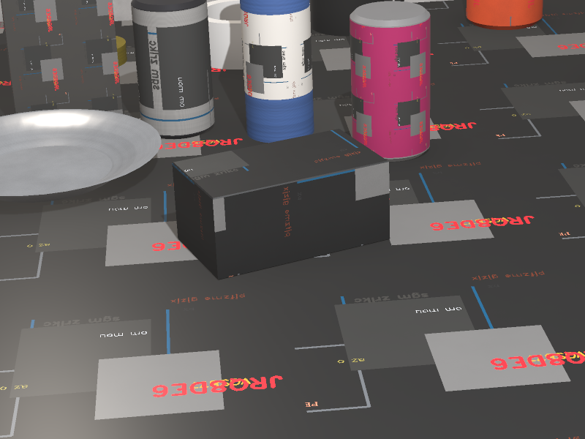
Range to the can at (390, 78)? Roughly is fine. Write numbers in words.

One hundred fifteen centimetres

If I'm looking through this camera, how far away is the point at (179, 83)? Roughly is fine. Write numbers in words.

One hundred twenty-three centimetres

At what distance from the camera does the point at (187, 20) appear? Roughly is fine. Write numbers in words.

One hundred twenty-one centimetres

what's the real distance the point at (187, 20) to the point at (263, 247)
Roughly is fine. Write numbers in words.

Twenty-nine centimetres

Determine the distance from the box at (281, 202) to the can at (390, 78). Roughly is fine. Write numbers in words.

Twenty-one centimetres

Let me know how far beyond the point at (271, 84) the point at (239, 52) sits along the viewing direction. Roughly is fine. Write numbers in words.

Twenty-one centimetres

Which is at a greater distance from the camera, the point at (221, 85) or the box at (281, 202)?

The point at (221, 85)

